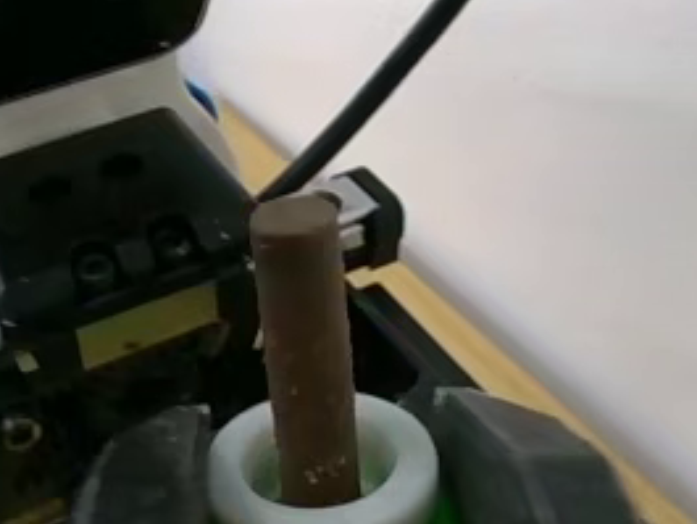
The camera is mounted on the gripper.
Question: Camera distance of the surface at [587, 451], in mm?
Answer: 84 mm

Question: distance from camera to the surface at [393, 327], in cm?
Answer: 14.7 cm

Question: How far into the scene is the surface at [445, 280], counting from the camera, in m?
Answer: 0.453 m

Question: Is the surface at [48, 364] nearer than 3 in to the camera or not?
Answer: no

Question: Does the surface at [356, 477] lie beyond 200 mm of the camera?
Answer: no

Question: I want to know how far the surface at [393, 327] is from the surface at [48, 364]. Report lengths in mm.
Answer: 49 mm

